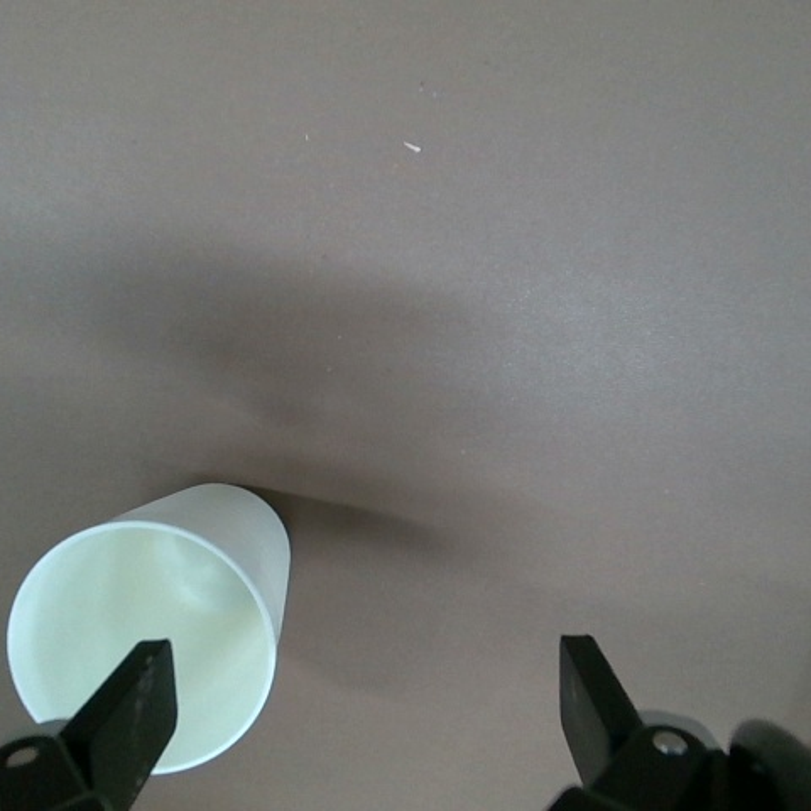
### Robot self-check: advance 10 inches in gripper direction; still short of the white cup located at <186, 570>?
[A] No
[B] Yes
[A]

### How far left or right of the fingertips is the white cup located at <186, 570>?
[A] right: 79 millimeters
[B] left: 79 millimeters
[B]

